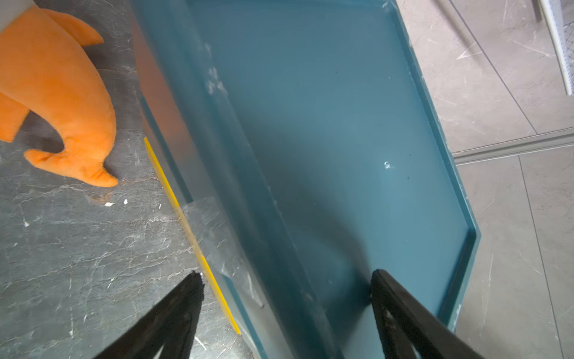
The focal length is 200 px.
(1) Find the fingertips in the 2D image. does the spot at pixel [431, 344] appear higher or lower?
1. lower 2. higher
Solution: 1
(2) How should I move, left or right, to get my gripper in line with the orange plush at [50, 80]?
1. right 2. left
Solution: 2
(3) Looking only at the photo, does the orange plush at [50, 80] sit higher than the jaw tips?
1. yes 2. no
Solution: 1
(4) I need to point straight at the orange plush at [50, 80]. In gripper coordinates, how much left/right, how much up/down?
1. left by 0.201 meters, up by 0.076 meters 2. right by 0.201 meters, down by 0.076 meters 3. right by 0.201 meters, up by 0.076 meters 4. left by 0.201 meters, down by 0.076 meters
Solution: 1
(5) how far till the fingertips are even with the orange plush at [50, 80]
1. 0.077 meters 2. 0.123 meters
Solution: 2
